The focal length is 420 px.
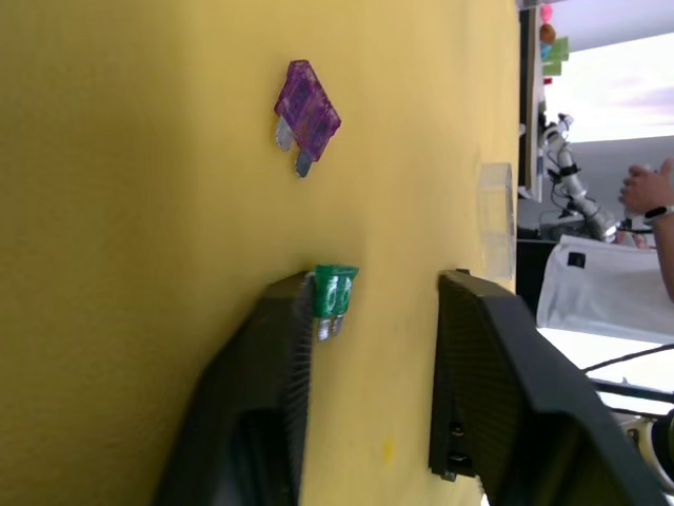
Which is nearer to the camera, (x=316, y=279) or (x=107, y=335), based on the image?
(x=107, y=335)

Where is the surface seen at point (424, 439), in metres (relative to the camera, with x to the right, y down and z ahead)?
(0.044, 0.093, 0.197)

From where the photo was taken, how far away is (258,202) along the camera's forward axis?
0.278 feet

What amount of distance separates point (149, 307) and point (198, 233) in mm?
15

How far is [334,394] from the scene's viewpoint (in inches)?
4.36

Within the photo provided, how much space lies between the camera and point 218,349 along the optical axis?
7.4 centimetres

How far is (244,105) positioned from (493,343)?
6.2 cm

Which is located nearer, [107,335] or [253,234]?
[107,335]

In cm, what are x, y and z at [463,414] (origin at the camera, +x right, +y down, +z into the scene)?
(2.6, 3.3, 8.1)

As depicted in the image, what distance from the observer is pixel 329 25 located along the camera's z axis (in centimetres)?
10.5

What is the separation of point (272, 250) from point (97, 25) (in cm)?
4.9

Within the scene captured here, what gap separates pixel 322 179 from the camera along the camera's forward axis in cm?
10.6

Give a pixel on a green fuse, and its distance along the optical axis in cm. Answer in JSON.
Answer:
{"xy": [335, 290], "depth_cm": 9.9}

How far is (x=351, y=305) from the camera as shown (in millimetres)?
119

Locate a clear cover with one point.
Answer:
[497,216]

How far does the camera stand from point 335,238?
113 mm

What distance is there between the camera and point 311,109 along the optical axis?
9.3cm

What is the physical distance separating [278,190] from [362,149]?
0.042 m

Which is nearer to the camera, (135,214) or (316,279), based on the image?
(135,214)

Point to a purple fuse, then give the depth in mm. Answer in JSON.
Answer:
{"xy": [306, 105], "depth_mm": 92}
